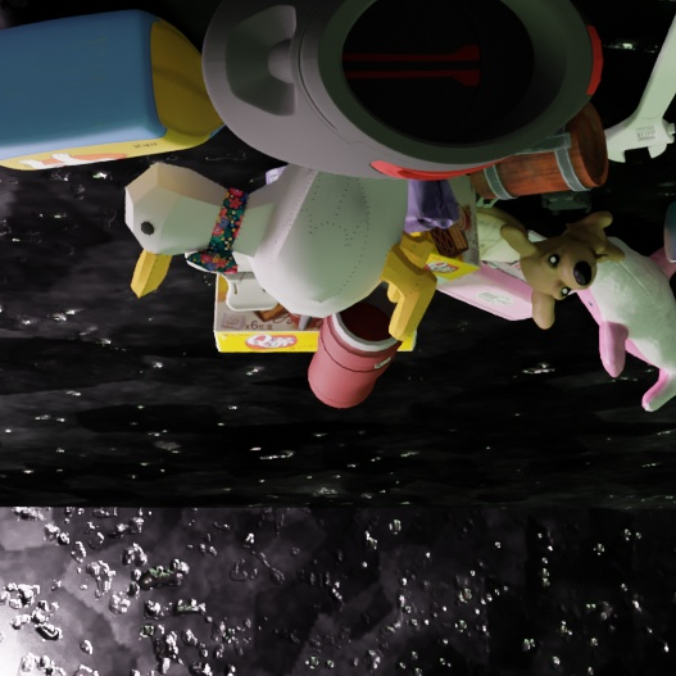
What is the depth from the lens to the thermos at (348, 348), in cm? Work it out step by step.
Opposite edges: (380, 307), (319, 400)
True size parallel to the image plane ≈ 11.9 cm
Size in pixels = √((380 - 319)² + (400 - 307)²) = 111 px
Focal length ≈ 1180 px
Depth = focal length × true size / size in pixels = 1180 × 11.9 / 111 = 126.5 cm
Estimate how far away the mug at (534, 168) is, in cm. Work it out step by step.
Opposite edges: (478, 197), (602, 123)
True size parallel to the image plane ≈ 13.0 cm
Size in pixels = √((602 - 478)² + (197 - 123)²) = 144 px
Depth = focal length × true size / size in pixels = 1180 × 13.0 / 144 = 106.5 cm
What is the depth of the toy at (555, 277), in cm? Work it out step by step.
Opposite edges: (506, 221), (548, 329)
True size parallel to the image plane ≈ 12.5 cm
Size in pixels = √((548 - 506)² + (329 - 221)²) = 116 px
Depth = focal length × true size / size in pixels = 1180 × 12.5 / 116 = 127.2 cm
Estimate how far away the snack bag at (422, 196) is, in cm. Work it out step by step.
Opposite edges: (266, 181), (455, 194)
True size parallel to the image plane ≈ 18.3 cm
Size in pixels = √((455 - 266)² + (194 - 181)²) = 189 px
Depth = focal length × true size / size in pixels = 1180 × 18.3 / 189 = 114.3 cm
